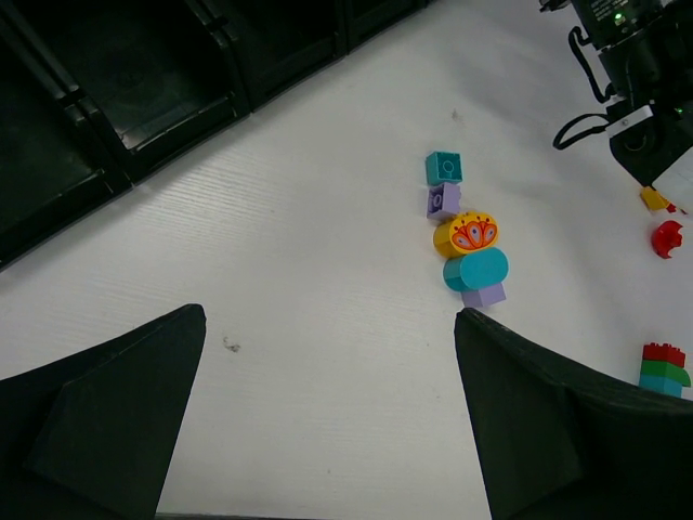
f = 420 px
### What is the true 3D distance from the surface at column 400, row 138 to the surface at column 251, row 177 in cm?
16.9 cm.

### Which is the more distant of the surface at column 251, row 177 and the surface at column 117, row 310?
The surface at column 251, row 177.

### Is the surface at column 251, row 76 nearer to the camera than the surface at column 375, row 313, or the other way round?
The surface at column 251, row 76.

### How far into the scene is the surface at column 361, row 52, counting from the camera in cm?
45.5 cm.

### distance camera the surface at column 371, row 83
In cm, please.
45.5 cm.

